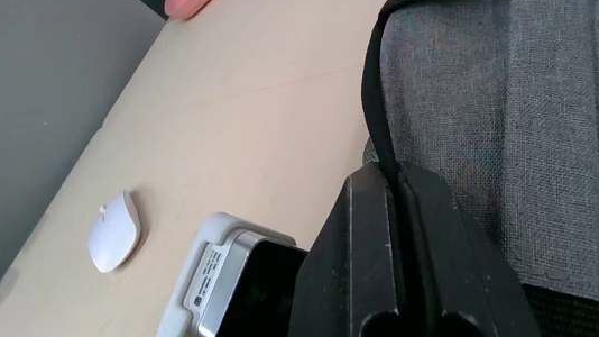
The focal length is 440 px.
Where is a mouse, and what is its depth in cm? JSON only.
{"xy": [113, 239], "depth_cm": 42.9}
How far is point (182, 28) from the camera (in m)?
0.739
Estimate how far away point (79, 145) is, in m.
0.721
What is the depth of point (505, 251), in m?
0.083
